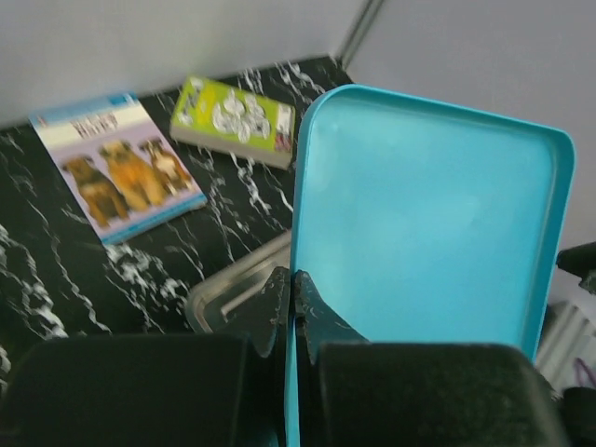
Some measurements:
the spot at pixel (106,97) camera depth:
56.3 centimeters
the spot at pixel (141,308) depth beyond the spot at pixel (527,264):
22.0 centimeters
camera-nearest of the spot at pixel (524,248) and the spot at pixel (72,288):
The spot at pixel (524,248)
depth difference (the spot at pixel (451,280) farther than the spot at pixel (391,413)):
16.7 centimeters
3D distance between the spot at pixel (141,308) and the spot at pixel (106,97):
34.3 centimeters
